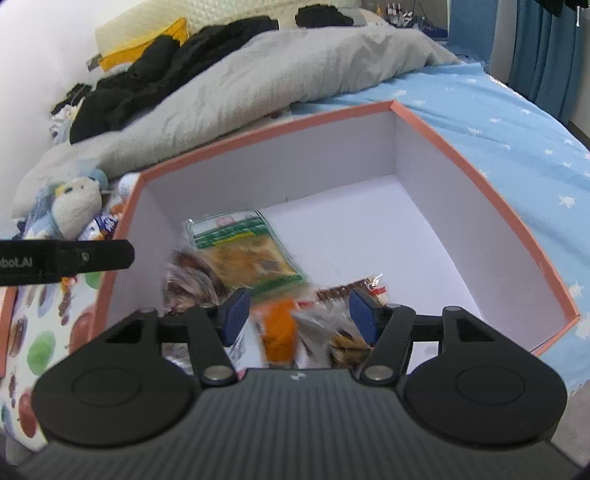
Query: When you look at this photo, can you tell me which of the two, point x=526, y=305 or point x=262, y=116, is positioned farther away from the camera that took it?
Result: Probably point x=262, y=116.
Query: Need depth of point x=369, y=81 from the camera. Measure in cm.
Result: Looks like 55.7 cm.
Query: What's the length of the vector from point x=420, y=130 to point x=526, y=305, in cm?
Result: Somewhere around 19.8 cm.
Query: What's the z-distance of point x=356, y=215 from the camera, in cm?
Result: 34.1 cm.
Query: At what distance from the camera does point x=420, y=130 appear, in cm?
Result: Approximately 25.4 cm.
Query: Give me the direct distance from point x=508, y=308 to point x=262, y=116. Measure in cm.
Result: That's roughly 52.1 cm.
